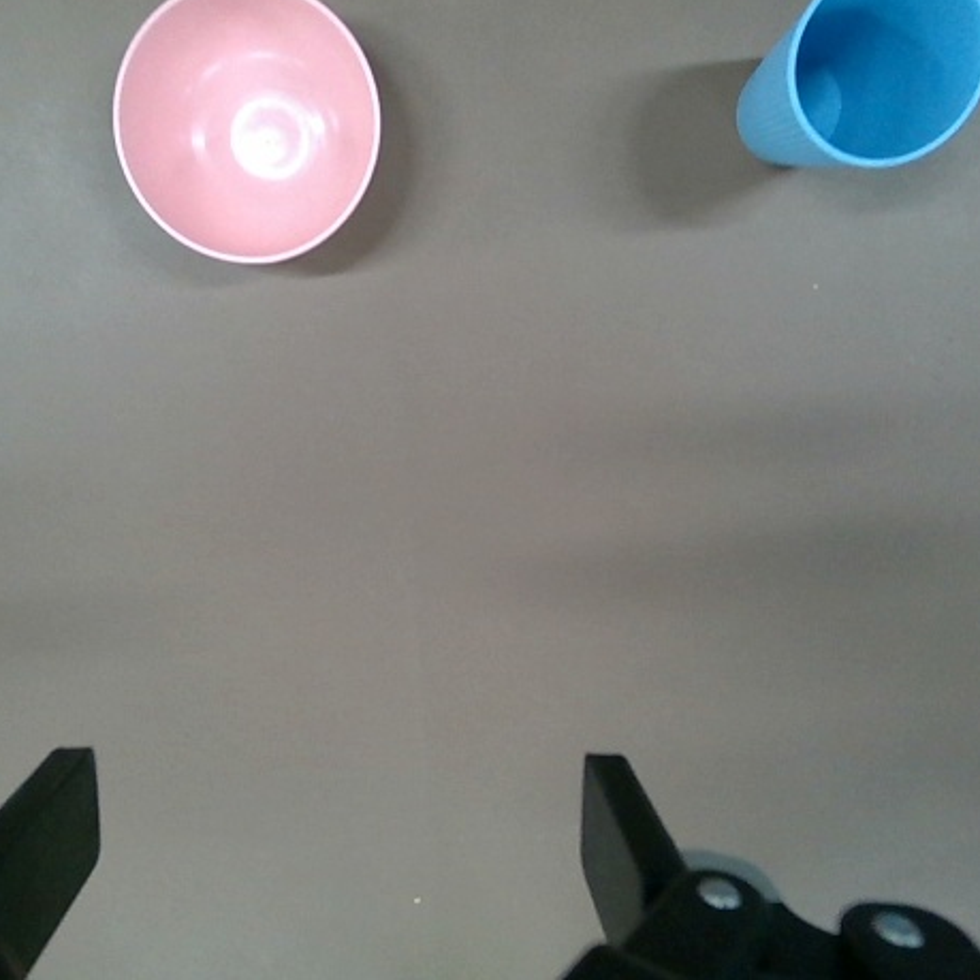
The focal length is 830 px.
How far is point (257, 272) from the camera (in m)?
0.481
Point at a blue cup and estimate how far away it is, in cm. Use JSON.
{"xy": [878, 73], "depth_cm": 40.4}
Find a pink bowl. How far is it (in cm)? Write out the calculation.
Position in the image: (248, 95)
Edge pixels: (114, 118), (378, 118)
Size in the image = 378 - 114 = 264 px
Real size: about 13.4 cm
Depth = focal length * real size / size in the image = 830 * 13.4 / 264 = 42.1 cm
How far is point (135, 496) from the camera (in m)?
0.515
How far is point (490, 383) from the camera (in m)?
0.487
